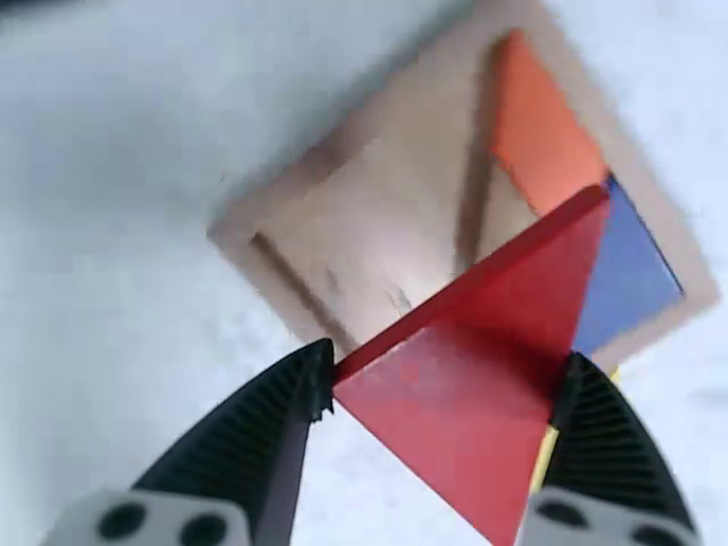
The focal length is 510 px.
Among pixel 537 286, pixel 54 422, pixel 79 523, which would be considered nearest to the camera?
pixel 79 523

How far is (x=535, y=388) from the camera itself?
0.125 metres

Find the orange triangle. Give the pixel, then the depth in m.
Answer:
(540, 126), 0.147 m

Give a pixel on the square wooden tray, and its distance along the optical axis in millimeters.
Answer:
(342, 159), 154 millimeters

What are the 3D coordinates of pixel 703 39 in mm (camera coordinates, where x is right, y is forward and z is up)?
(96, 151, 69)

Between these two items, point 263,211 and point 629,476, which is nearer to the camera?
point 629,476

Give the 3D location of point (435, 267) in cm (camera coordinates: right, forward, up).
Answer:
(1.9, 16.8, 0.2)

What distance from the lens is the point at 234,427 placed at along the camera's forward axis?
0.304 feet

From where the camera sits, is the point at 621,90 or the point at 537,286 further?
the point at 621,90

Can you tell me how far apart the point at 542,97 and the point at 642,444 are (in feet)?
0.313

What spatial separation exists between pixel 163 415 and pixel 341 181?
106mm

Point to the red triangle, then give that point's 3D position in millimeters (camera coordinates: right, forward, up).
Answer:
[478, 422], at (25, 127, -37)

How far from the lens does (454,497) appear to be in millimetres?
138

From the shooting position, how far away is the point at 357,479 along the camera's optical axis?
0.198 meters

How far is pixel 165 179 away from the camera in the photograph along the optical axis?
0.155 m

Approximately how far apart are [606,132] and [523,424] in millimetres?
86

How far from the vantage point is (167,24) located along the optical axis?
14.1cm

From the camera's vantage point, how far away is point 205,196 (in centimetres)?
15.7

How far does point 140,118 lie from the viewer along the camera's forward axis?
14.9cm

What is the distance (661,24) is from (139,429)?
21.4 centimetres
